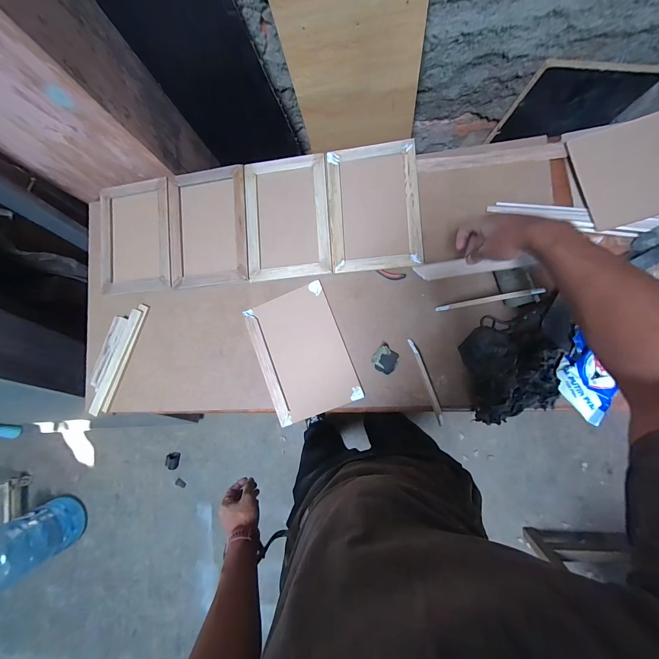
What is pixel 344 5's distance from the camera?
589 mm

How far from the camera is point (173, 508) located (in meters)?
1.532

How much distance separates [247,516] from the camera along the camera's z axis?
55.2 cm

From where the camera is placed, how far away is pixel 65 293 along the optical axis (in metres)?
0.864

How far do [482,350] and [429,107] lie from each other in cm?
83.7

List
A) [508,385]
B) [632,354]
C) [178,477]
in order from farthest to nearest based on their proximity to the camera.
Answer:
[178,477], [508,385], [632,354]

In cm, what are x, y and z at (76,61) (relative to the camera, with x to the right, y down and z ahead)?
(-48.8, -51.8, 54.1)

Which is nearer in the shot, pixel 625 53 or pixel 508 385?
pixel 508 385

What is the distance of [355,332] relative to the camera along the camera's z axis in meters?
0.667

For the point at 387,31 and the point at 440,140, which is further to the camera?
the point at 440,140

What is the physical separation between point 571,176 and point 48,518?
246.3 centimetres

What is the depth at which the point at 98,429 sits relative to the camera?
1.535 meters

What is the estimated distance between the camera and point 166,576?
59.89 inches

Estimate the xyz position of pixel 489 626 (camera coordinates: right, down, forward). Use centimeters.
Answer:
(10.1, 18.7, 17.6)

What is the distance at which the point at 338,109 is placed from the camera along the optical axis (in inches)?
32.05

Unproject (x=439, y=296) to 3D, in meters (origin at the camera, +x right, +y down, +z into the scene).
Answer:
(0.251, -0.074, 0.637)

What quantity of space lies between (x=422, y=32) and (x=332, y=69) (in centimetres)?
21.5

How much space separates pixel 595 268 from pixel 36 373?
1.256 metres

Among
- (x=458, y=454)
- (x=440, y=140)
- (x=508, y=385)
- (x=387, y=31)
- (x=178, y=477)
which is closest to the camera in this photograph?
(x=508, y=385)

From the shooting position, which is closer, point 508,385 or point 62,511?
point 508,385

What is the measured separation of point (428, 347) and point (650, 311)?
38.2 centimetres

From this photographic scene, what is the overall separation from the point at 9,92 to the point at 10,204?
313 mm

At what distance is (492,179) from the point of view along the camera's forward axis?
2.093 ft
